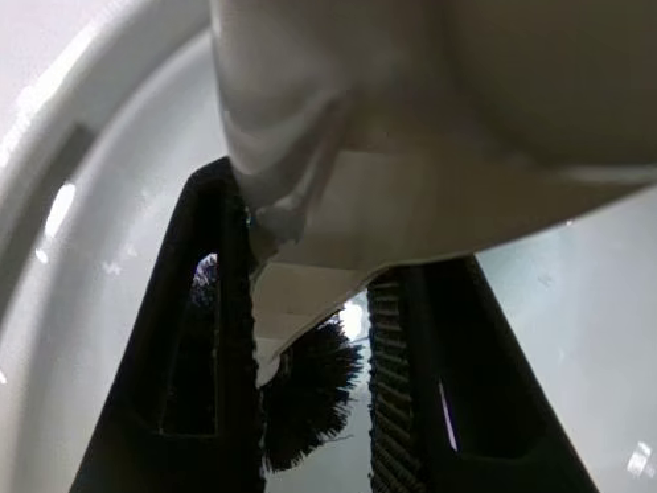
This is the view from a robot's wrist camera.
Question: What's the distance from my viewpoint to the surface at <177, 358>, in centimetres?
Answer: That's 9.3 centimeters.

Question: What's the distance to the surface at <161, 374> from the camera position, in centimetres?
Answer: Depth: 9.0 centimeters.

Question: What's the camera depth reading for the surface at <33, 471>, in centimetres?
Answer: 33.2 centimeters or so.

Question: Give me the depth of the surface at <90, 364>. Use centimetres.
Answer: 36.4 centimeters.

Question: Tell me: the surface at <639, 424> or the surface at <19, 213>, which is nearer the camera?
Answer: It's the surface at <19, 213>.

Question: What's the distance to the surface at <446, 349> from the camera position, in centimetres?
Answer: It's 9.8 centimeters away.

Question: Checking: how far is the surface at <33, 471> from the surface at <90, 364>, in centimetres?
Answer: About 5.3 centimeters apart.

